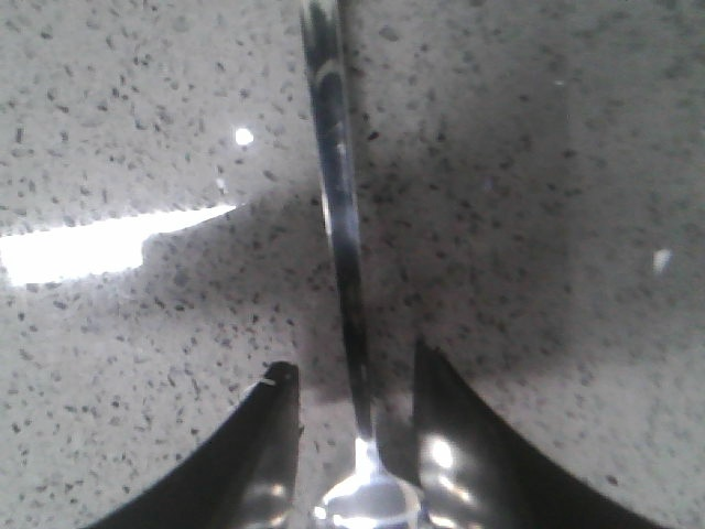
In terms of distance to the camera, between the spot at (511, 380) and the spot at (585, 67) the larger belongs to the spot at (511, 380).
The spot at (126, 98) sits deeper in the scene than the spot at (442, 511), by 23 millimeters.
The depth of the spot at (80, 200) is 123 millimeters.
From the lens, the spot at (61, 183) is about 121 millimeters away.
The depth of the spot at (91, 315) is 131 millimeters.
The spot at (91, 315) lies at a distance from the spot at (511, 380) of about 106 millimeters.
